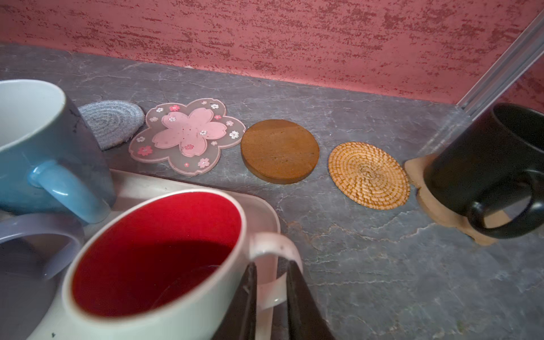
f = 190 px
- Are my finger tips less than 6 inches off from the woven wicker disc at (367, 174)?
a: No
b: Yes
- a
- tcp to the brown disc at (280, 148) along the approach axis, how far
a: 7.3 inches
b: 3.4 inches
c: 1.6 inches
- a
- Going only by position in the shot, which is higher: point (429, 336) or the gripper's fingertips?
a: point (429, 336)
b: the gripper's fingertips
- b
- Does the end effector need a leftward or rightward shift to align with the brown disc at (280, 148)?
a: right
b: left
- a
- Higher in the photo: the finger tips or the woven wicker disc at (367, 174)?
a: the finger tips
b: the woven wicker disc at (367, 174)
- b
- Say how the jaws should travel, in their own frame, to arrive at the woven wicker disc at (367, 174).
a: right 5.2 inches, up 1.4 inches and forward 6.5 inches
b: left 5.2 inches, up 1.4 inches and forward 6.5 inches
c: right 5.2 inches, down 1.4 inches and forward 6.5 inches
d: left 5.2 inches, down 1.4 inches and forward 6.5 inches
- c
